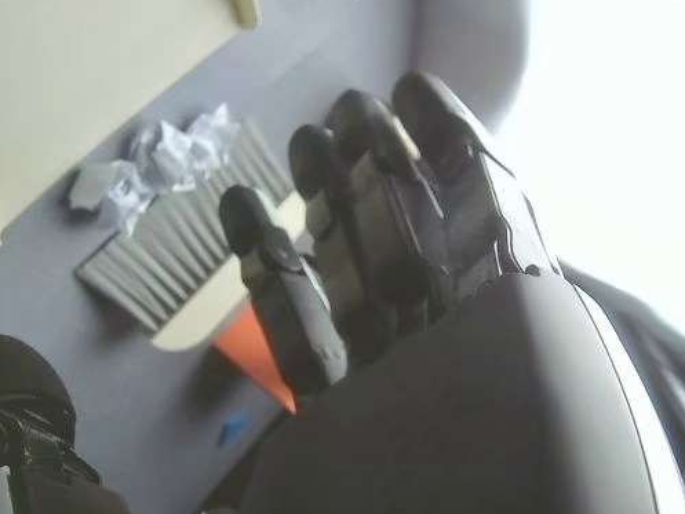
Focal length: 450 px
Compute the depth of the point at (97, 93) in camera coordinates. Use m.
0.228 m
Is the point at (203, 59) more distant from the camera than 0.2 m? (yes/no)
yes
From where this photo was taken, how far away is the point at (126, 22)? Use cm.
22.1 cm
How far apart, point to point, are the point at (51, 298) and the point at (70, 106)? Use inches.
4.5 in
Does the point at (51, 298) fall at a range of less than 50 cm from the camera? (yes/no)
yes
